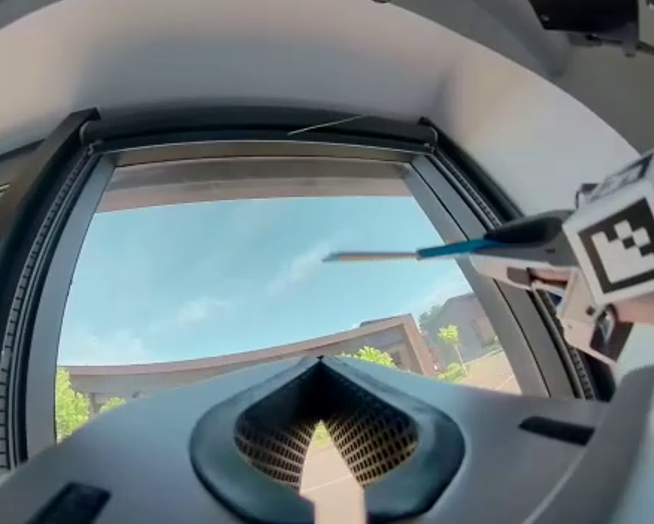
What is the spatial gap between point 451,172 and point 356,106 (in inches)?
10.52

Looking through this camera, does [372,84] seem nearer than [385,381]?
No

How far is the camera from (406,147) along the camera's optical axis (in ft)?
1.51

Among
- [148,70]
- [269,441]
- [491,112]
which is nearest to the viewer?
[269,441]

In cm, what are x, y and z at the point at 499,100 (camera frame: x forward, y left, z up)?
(35.5, -37.7, 34.2)

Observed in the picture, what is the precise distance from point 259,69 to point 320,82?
0.12 metres

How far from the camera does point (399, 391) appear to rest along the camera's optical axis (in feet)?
0.23

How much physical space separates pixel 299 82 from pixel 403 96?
9.52 inches

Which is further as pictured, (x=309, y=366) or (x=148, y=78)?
(x=148, y=78)

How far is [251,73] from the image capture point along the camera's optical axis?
338 mm

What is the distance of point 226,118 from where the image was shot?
0.33 meters

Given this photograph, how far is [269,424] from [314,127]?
1.444 ft

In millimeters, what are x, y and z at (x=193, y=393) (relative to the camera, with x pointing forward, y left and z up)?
(65, 46, -46)

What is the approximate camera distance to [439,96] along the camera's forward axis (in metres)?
0.44

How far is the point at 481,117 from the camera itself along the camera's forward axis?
0.41m

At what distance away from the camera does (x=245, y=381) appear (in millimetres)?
77

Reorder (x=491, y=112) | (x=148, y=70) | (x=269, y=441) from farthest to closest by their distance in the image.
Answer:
(x=491, y=112) → (x=148, y=70) → (x=269, y=441)

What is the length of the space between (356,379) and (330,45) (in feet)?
1.68

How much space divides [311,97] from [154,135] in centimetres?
31.7

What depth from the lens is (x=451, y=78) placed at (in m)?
0.40

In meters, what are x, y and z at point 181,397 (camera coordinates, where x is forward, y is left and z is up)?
(0.061, 0.048, -0.047)

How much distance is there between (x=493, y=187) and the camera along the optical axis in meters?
0.41

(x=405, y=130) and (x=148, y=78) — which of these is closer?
(x=148, y=78)
